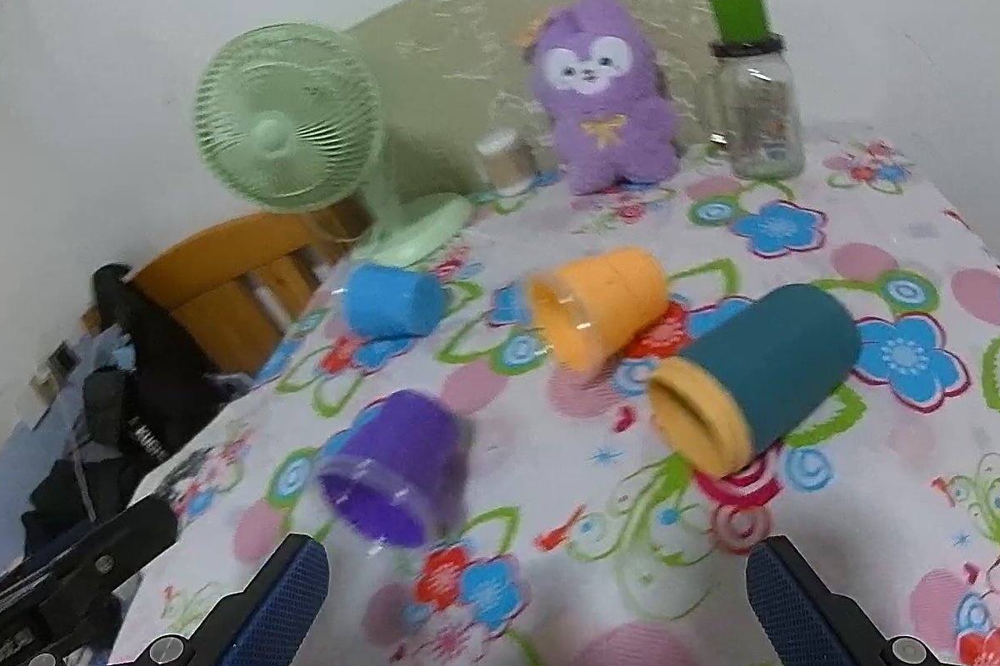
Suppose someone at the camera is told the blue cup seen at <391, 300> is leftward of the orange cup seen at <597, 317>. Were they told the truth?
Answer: yes
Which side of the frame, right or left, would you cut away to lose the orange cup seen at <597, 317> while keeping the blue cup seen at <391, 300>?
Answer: right
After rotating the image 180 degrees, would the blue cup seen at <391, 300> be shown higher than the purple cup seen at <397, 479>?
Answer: no
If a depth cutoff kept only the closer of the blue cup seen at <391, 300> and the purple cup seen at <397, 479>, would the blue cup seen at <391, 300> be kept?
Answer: no
